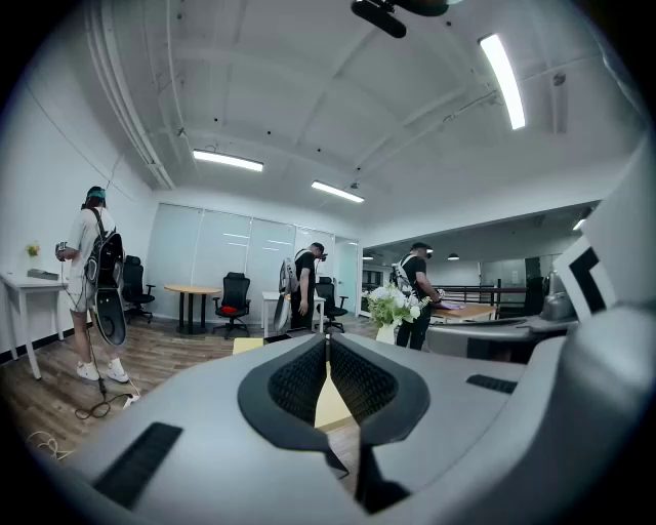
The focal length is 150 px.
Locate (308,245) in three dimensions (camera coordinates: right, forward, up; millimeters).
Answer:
(-483, 3886, 372)

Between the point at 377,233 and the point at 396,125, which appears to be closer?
the point at 396,125

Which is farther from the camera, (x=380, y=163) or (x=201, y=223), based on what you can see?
(x=380, y=163)

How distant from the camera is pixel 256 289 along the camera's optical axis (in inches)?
123.92

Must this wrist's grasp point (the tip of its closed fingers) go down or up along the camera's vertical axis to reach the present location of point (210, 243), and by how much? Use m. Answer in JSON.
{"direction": "up", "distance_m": 0.401}

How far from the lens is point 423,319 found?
159.4 cm

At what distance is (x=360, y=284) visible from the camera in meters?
4.58

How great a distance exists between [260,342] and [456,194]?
152.55 inches

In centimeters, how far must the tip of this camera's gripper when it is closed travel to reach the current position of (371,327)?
370.1

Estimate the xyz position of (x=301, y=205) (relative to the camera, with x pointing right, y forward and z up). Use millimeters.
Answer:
(-662, 3914, 1437)

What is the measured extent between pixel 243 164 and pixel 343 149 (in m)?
2.02

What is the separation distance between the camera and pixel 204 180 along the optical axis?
272.9 cm

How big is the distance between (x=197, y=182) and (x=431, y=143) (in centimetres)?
497.9

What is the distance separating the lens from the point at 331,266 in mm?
4170

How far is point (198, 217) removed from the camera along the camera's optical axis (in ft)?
8.75

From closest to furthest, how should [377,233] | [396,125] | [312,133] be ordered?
[396,125]
[312,133]
[377,233]

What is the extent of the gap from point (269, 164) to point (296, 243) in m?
1.96

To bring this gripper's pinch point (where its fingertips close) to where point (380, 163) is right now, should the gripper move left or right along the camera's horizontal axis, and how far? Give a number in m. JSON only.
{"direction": "right", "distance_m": 1.214}

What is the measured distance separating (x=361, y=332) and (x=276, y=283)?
6.988ft

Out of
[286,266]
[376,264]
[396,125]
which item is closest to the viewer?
[286,266]

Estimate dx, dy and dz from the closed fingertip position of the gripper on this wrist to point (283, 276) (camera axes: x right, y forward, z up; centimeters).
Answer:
(-50.9, 162.5, -13.1)

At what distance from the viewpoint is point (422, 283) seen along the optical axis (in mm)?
1488

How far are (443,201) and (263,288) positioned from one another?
431.2 centimetres

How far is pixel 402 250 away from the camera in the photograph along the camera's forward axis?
15.067 ft

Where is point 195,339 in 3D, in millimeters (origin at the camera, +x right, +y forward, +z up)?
(-1964, 1747, -1190)

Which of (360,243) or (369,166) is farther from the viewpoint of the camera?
(360,243)

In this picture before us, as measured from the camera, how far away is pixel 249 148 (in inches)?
100.69
